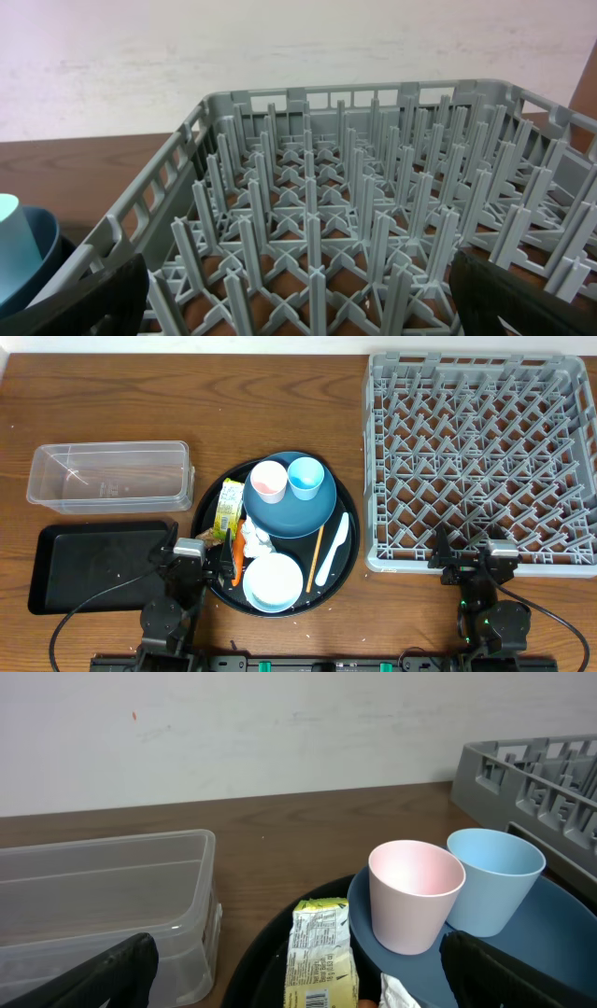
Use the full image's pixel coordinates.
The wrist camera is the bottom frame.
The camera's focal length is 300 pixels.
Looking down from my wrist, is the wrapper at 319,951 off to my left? no
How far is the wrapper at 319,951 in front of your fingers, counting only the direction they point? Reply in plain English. Along the tool axis, the wrapper at 319,951 sits beyond the tool tip by 102 millimeters.
